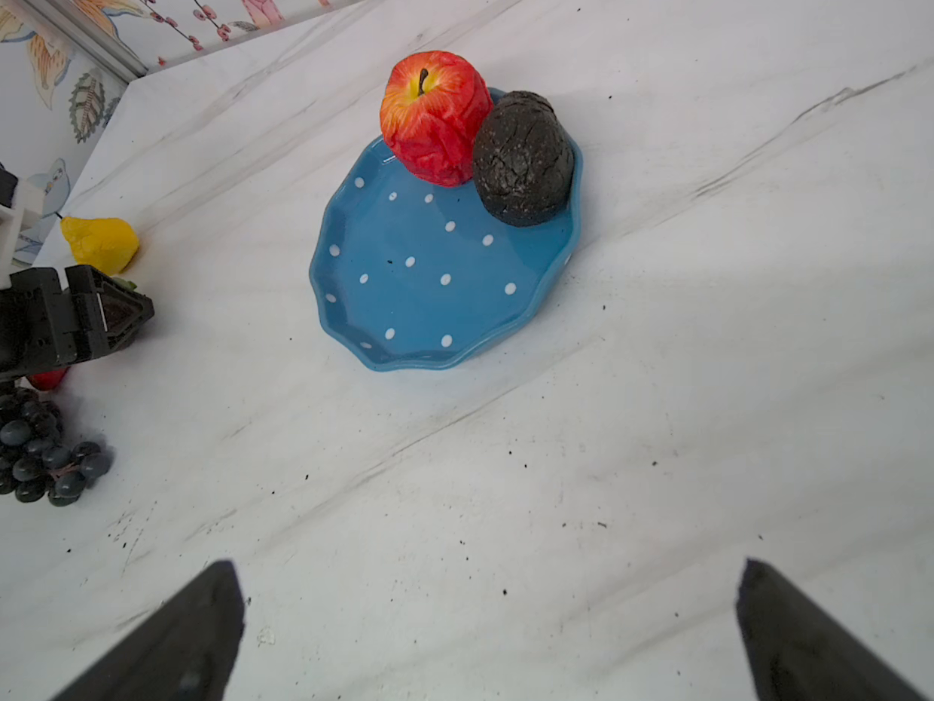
Looking from the gripper camera, is the dark round fruit at [95, 465] or the red apple at [437, 107] the one farther from the fingertips?
A) the dark round fruit
B) the red apple

A

In comparison with the dark round fruit at [95, 465], is the blue polka-dot fruit bowl at [431, 280] positioned left or right in the photo?
A) right
B) left

A

quick one: in the image, would the red apple at [437, 107] go down or up to get to the blue polka-dot fruit bowl at [431, 280]?
A) up
B) down

B

Would 50cm of travel straight ahead put the fingertips further forward than the blue polka-dot fruit bowl at [431, 280]?
A) No
B) Yes

B

